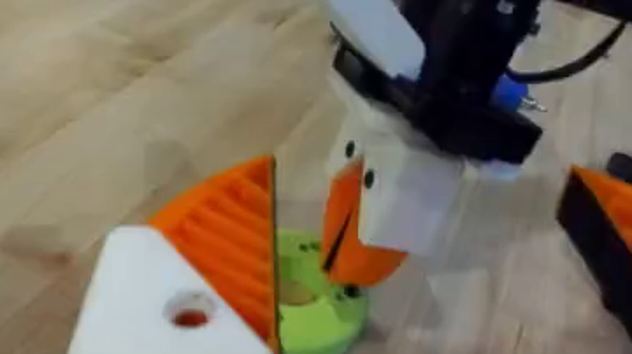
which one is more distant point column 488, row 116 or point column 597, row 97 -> point column 597, row 97
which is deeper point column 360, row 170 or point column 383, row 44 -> point column 360, row 170
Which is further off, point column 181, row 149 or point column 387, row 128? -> point column 181, row 149
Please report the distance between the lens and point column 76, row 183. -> about 41.8 centimetres
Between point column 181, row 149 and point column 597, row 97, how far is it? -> about 46.5 centimetres
